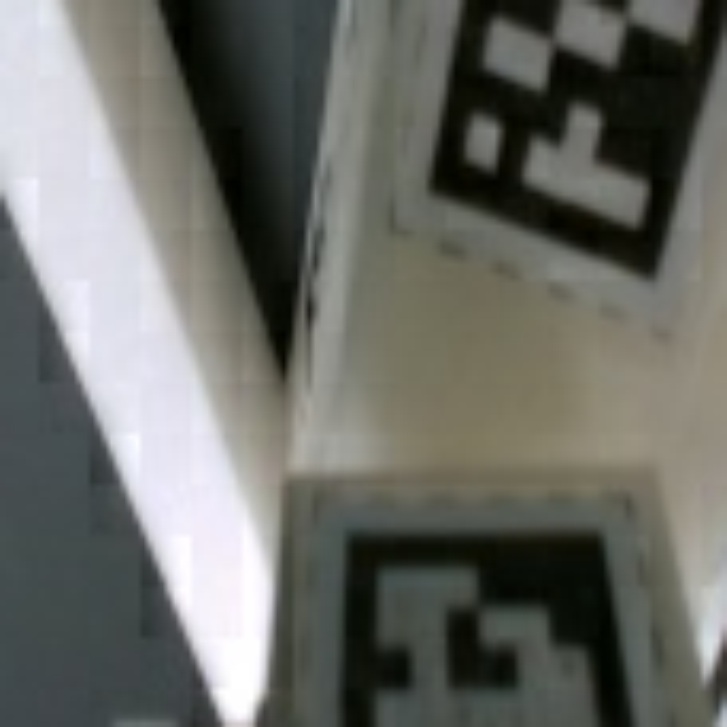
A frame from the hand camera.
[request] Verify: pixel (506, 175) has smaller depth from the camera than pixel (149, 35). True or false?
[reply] True
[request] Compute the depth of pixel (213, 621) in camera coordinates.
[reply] 0.204 m
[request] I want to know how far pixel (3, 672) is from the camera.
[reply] 0.259 m
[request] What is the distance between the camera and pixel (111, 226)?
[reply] 0.172 m
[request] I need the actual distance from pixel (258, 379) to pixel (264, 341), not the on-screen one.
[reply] 0.010 m
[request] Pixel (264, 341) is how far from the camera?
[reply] 0.212 m
